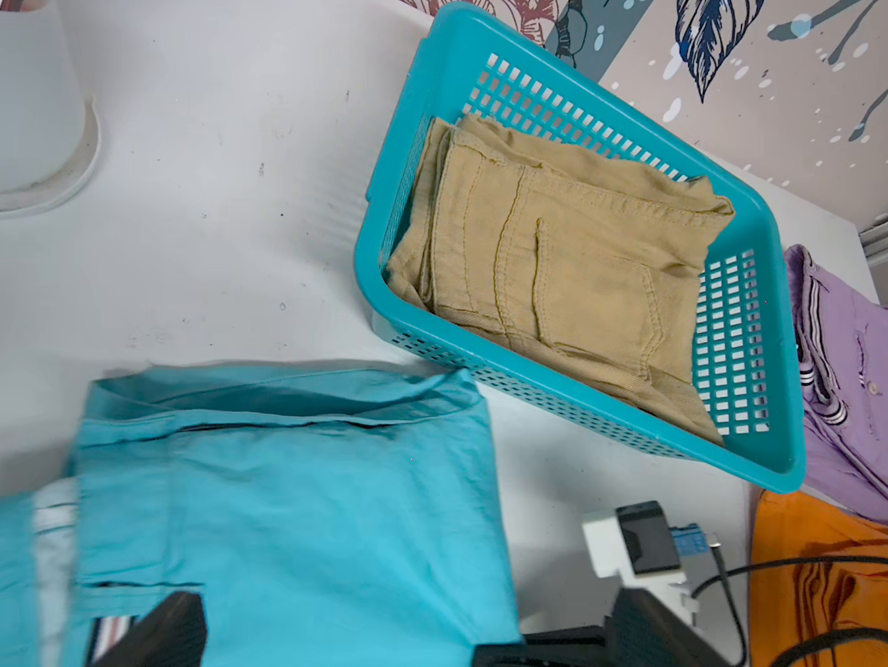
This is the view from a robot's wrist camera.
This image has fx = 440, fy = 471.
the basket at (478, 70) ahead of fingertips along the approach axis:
36.2 cm
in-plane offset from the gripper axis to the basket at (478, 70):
5.5 cm right / 11.9 cm up
